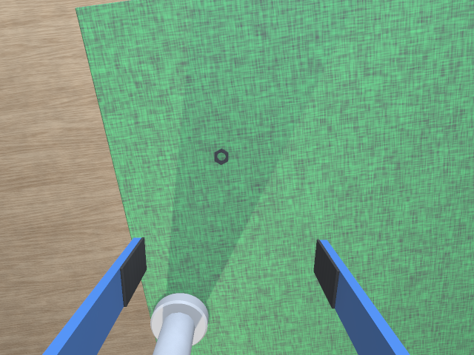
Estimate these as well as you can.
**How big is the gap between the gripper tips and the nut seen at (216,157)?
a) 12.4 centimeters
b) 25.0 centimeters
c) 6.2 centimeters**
b

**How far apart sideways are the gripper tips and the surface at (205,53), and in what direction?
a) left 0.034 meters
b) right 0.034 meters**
a

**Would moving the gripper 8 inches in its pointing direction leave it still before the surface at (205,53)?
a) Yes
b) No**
a

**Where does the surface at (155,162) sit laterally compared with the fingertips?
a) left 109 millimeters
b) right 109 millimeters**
a

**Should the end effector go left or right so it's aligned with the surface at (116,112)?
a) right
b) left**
b

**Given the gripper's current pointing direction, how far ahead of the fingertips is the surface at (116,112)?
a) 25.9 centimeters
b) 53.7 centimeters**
a

